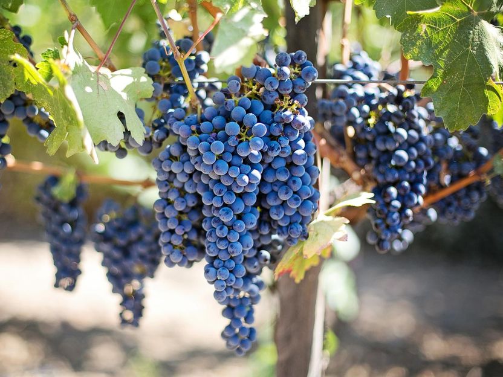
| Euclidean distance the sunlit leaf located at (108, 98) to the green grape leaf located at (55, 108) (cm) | 4.0 |
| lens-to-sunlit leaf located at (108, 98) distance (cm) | 54.4 |
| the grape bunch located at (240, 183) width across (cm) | 12.7 |
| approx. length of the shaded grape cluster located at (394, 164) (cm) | 14.7 |
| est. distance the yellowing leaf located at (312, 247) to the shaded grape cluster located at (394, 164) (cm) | 13.6 |
